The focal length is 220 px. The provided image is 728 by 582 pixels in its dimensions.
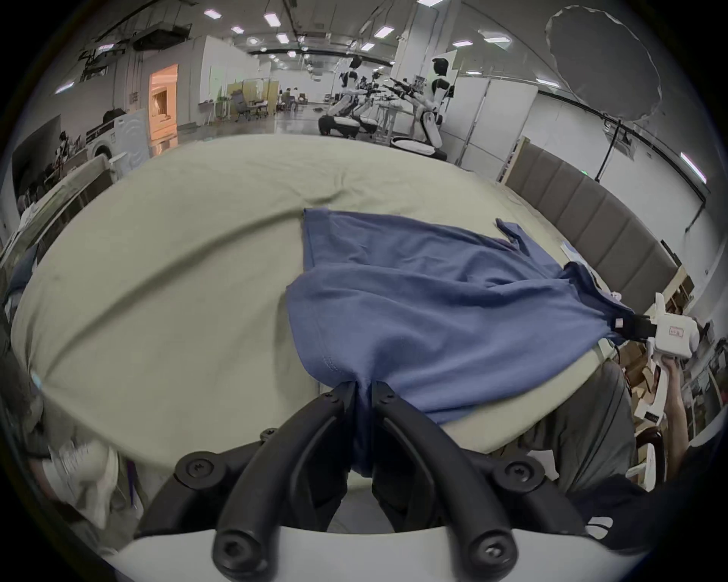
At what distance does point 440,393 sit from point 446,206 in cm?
45.6

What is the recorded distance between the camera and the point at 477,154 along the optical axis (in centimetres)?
255.0

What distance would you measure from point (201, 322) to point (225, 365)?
5.2 centimetres

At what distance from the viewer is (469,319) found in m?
0.212

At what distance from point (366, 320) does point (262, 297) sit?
10.8cm

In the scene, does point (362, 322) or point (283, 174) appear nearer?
point (362, 322)

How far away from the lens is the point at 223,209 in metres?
0.285

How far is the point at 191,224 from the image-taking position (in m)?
0.248

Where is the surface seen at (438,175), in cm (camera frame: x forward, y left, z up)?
(70.2, -28.1, 43.9)

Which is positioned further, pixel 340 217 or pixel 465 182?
pixel 465 182

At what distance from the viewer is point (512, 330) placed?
20.2 cm

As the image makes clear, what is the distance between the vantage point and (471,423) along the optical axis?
0.138 m

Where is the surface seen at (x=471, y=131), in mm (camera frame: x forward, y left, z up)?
(2527, -1712, 2567)

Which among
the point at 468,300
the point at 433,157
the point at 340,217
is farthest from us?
the point at 433,157

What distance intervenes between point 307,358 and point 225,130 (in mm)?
6041

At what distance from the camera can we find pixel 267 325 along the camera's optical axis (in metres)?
0.179

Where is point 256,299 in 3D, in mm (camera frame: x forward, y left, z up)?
(194, 105, -7)

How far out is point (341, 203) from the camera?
0.352 metres

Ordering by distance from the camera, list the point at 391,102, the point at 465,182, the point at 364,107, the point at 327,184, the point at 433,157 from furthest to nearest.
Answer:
the point at 364,107 → the point at 391,102 → the point at 433,157 → the point at 465,182 → the point at 327,184

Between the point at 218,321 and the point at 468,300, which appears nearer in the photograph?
the point at 218,321

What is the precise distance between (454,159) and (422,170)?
332.4 cm

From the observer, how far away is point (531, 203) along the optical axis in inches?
35.93

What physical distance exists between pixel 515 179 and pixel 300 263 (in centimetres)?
142.9
